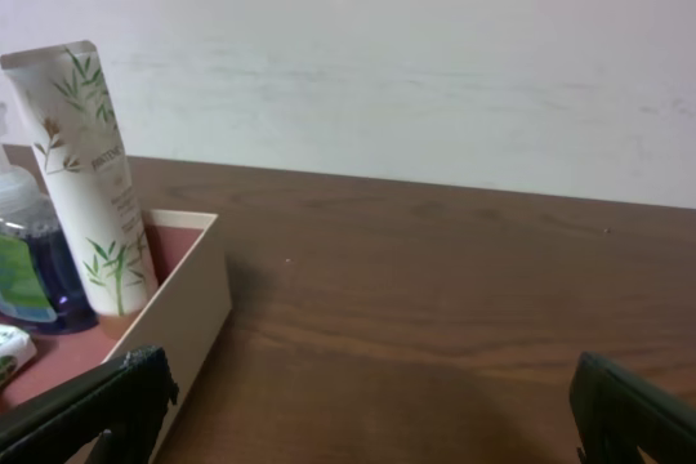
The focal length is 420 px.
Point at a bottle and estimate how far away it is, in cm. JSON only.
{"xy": [9, 231], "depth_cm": 27.7}
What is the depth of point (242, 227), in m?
0.485
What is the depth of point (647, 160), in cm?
55.7
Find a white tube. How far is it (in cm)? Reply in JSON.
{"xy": [54, 72], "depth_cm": 24.2}
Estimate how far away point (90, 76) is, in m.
0.268
